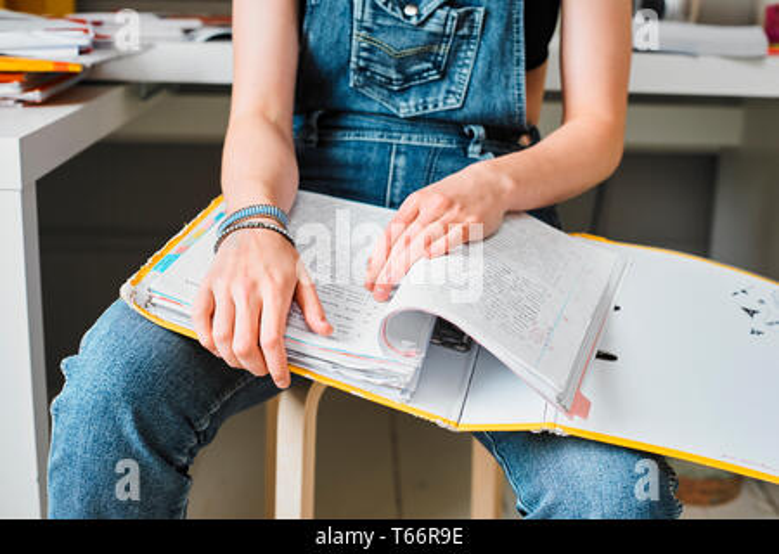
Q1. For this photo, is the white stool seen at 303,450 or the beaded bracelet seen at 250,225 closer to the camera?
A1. The beaded bracelet

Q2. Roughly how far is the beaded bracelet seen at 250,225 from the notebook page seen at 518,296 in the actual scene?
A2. 10 inches

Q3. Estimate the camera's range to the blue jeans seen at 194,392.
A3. 45 inches

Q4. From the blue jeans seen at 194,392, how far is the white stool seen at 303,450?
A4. 9 inches

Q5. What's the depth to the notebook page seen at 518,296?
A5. 42 inches

